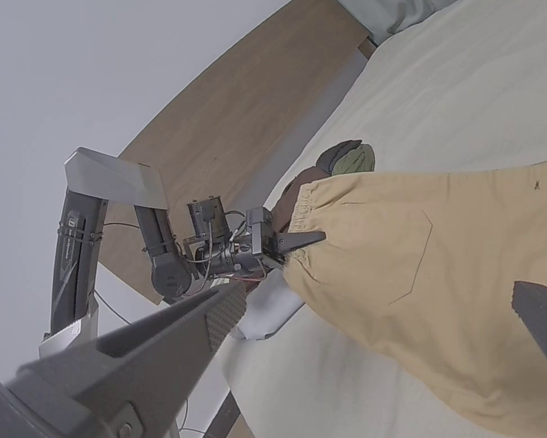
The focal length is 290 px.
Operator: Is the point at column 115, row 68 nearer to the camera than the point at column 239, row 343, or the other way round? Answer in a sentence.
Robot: Comparing how far the point at column 239, row 343 and the point at column 115, row 68 are from the camera, the nearer is the point at column 239, row 343.
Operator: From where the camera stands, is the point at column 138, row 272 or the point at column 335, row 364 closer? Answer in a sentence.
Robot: Looking at the point at column 138, row 272 and the point at column 335, row 364, the camera sits closer to the point at column 335, row 364.
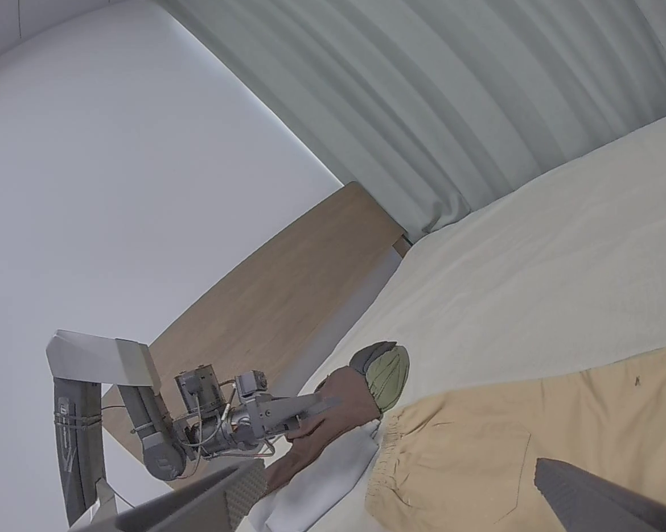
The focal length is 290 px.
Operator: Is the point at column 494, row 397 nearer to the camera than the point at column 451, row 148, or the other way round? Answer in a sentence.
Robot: Comparing how far the point at column 451, row 148 and the point at column 494, row 397 are from the camera, the nearer is the point at column 494, row 397.
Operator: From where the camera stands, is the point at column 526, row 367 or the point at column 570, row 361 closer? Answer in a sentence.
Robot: Looking at the point at column 526, row 367 and the point at column 570, row 361, the camera sits closer to the point at column 570, row 361.
